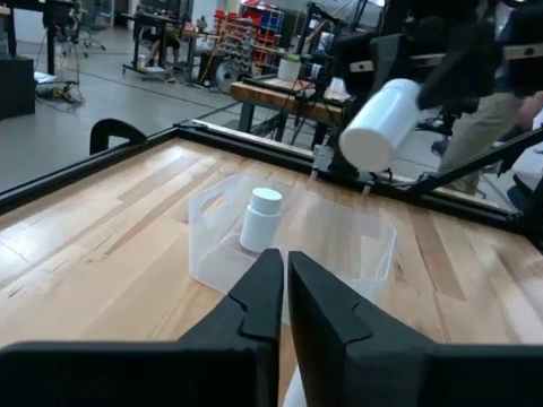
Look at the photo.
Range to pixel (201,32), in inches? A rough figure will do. 185
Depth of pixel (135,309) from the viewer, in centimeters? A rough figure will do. 33
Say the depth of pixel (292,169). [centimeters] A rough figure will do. 78
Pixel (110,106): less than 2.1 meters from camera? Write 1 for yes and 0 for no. 0
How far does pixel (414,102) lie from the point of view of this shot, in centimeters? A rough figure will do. 29
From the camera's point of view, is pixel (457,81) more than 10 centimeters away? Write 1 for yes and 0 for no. 1
